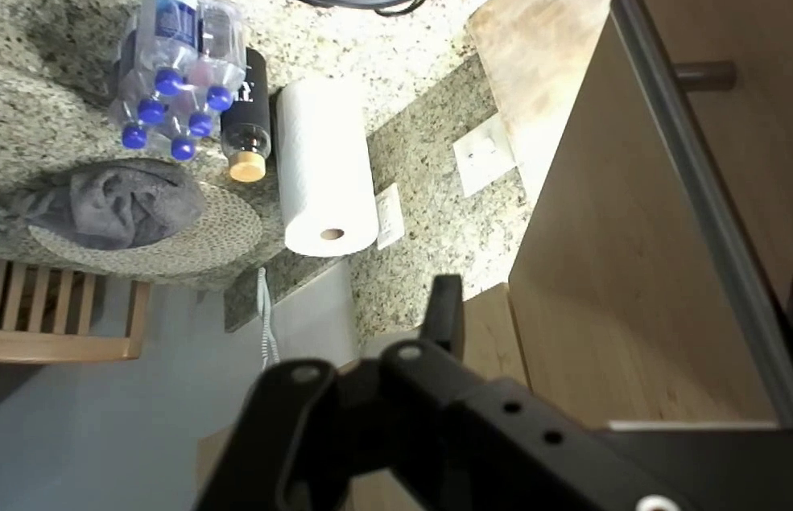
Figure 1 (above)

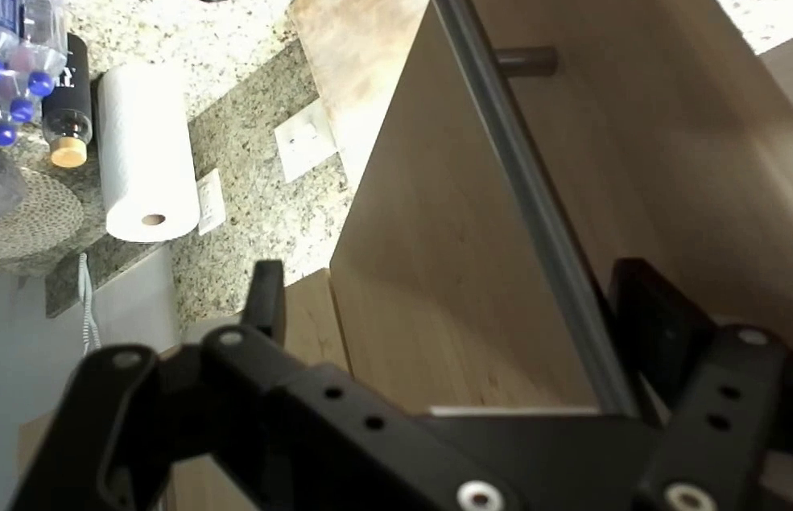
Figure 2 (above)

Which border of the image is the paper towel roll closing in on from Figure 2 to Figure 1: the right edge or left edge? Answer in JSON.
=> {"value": "right edge"}
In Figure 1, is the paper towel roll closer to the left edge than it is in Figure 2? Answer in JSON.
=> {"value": "no"}
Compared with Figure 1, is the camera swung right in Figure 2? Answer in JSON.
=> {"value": "yes"}
